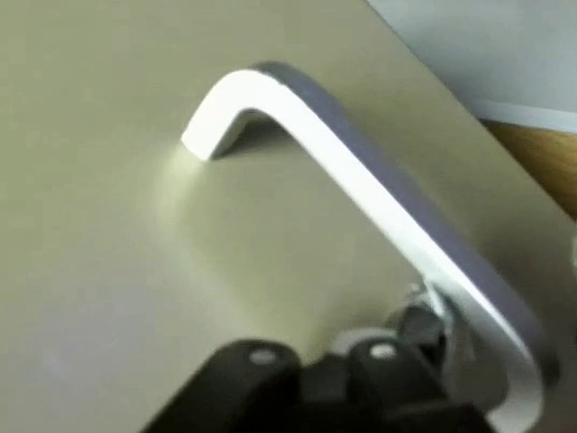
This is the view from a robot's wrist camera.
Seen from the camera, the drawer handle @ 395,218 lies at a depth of 16.5 cm.
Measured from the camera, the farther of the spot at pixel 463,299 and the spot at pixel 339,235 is the spot at pixel 339,235.
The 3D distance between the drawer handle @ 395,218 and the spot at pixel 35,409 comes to 8.0 cm.
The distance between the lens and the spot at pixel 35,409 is 15.2 cm.
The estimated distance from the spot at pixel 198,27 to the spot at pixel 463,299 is 11.1 cm.
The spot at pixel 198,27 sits 21.9 cm from the camera.
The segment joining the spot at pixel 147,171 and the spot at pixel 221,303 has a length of 3.7 cm.
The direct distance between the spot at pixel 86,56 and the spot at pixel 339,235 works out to 7.6 cm.
